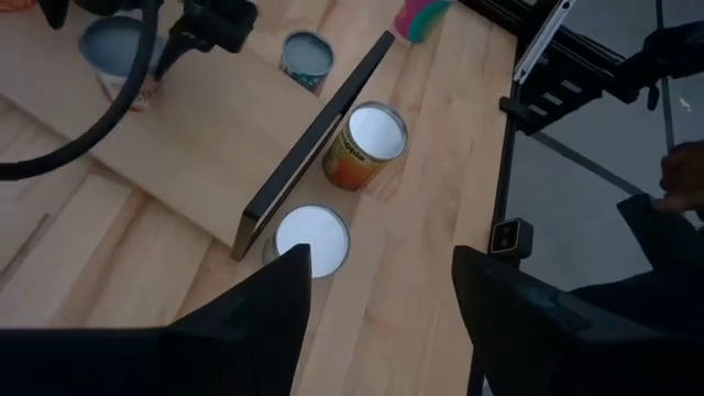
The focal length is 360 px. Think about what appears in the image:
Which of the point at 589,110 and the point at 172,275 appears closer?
the point at 172,275

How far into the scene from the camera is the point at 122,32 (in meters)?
0.319

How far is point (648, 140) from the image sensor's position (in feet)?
7.468

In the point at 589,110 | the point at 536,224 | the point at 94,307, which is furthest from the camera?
the point at 589,110

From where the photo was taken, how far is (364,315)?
40.8 centimetres

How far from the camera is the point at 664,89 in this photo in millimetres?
2561

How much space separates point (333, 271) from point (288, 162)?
11.6 centimetres

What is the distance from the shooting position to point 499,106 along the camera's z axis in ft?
1.957

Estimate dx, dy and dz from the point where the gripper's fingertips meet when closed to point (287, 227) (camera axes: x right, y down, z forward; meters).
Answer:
(-0.068, 0.003, 0.201)

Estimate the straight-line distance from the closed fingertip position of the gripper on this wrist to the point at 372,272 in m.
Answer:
0.324

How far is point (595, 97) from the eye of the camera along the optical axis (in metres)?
0.734

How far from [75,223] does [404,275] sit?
34.9 cm

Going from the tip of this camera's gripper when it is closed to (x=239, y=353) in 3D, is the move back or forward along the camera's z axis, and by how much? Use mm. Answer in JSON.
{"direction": "back", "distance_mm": 55}

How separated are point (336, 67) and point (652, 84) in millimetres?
634

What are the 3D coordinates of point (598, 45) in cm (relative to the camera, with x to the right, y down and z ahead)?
(51.5, -32.9, 74.3)

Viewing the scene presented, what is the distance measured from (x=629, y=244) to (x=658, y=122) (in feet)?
3.535

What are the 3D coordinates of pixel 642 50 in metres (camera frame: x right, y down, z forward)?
(0.554, -0.292, 0.678)

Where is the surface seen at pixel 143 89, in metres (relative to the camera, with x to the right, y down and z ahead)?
(-0.201, -0.107, 0.336)

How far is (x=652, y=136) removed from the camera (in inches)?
90.79

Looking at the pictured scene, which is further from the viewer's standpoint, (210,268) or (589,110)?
(589,110)

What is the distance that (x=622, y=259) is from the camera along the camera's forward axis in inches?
72.48

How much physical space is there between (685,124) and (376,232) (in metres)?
3.155

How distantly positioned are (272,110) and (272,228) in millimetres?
131

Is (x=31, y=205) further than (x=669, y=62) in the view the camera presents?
No

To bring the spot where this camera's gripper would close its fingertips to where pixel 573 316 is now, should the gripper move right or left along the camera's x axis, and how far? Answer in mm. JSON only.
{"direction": "right", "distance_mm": 29}

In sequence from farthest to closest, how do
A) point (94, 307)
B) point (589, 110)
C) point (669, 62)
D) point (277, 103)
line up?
point (589, 110) > point (669, 62) > point (277, 103) > point (94, 307)

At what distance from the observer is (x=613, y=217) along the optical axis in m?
1.919
